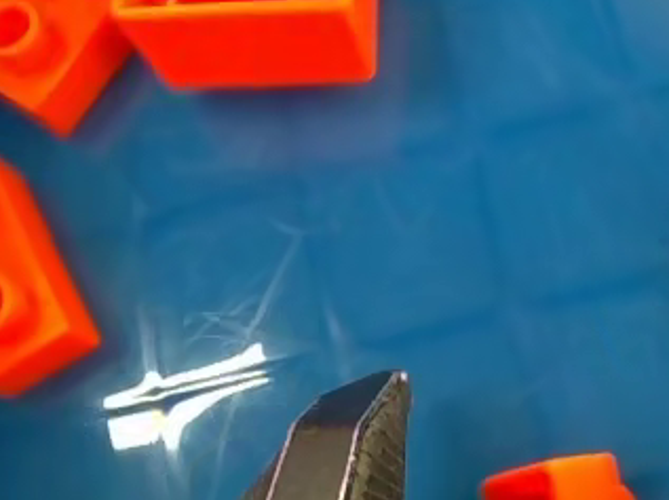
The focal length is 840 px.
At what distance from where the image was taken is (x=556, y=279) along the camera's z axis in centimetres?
12.4

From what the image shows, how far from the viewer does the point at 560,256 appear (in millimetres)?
125

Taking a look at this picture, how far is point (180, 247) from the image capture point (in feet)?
0.444

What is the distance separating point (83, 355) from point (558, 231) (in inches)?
2.96

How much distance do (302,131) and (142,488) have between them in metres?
0.061

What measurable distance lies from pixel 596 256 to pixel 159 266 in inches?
2.67

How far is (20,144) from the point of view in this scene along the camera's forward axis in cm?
14.6

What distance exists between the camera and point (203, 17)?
0.121 m

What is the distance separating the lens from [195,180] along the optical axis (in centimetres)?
13.9

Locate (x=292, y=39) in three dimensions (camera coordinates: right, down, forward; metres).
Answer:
(-0.006, -0.030, 0.125)

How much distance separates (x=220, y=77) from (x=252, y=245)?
0.087ft

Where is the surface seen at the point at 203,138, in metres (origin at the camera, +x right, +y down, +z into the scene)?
(-0.021, -0.018, 0.141)

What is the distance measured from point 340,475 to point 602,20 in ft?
0.313

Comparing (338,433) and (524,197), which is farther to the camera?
(524,197)

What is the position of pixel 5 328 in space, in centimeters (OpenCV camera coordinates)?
(-4.5, 1.1, 12.0)

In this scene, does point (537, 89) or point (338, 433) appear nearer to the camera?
point (338, 433)

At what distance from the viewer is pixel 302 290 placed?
0.130 m

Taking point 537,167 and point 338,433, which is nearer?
point 338,433

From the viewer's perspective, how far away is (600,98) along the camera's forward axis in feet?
0.433

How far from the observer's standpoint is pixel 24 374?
0.413 ft
